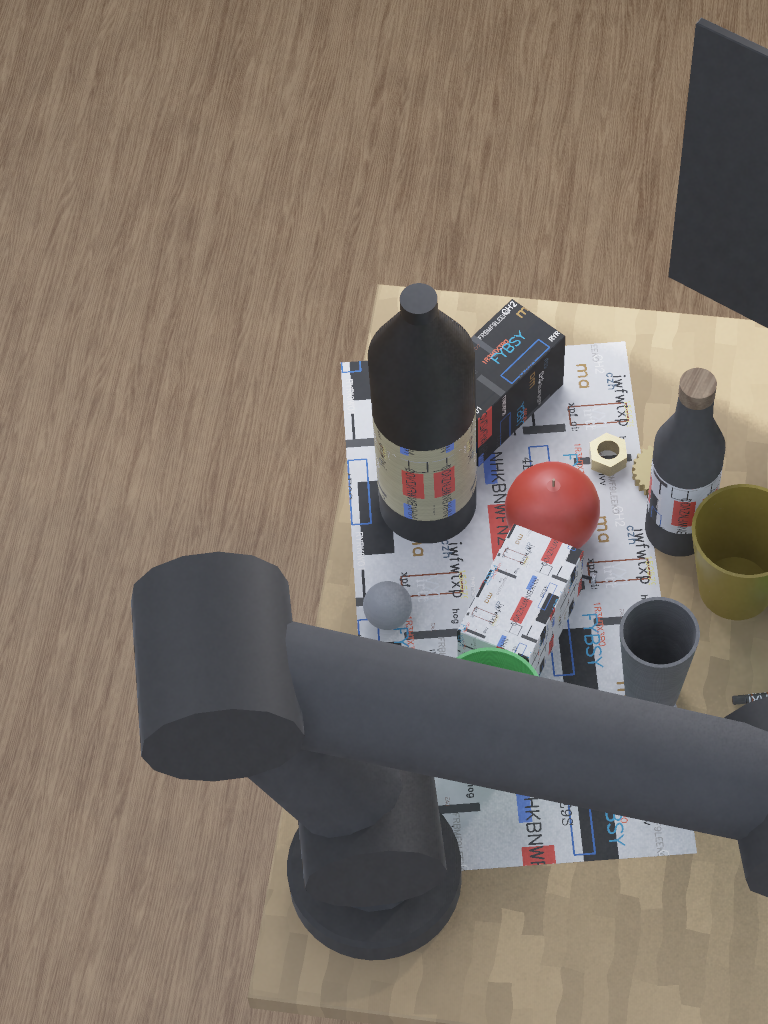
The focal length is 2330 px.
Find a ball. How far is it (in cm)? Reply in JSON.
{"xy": [387, 605], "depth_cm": 200.4}
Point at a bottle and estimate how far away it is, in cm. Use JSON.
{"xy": [684, 465], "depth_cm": 193.9}
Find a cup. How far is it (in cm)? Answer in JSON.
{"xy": [657, 643], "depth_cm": 197.0}
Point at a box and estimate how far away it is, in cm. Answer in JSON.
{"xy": [513, 373], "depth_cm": 207.5}
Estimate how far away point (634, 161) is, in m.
3.28
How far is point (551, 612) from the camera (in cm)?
195.4
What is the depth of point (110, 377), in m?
3.12
